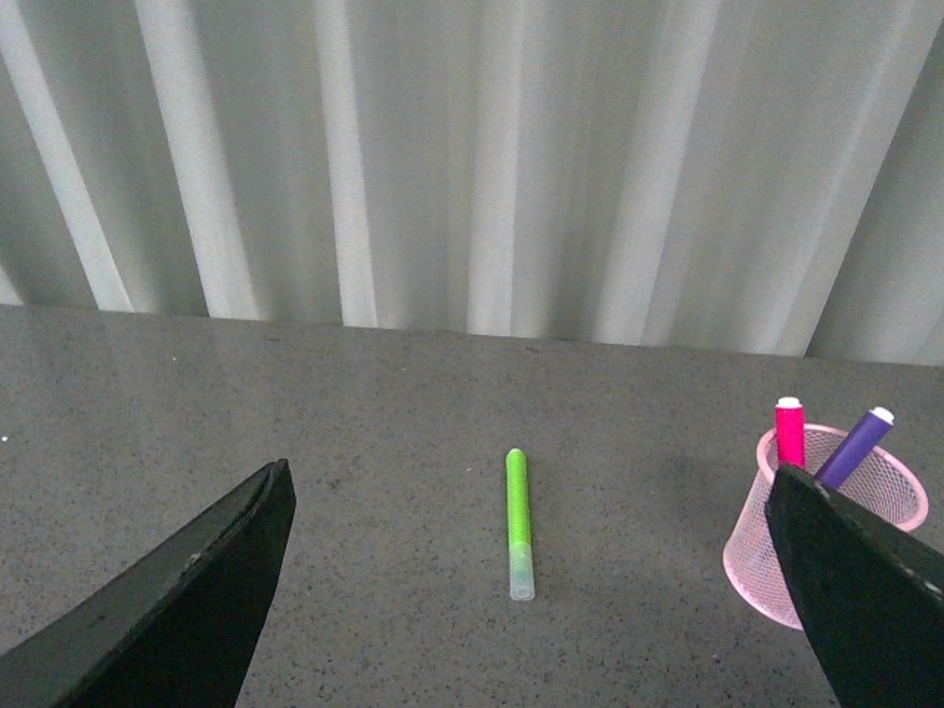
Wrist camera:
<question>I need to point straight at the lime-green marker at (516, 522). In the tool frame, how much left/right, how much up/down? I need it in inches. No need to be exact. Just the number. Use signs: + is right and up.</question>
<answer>[1, -9]</answer>
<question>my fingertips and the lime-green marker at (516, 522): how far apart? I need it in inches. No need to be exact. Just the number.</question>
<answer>13</answer>
